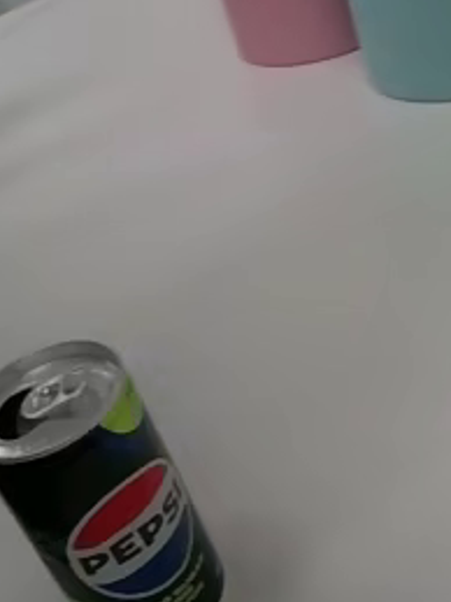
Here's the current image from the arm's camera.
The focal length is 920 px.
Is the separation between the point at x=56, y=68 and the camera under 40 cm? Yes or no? No.
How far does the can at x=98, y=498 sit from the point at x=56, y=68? 69.7 cm.
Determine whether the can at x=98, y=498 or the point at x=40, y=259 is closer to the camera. The can at x=98, y=498.
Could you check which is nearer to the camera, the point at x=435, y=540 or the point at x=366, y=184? The point at x=435, y=540.
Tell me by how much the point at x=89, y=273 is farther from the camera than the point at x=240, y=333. 9.6 cm.
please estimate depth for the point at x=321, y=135 60.7 cm.
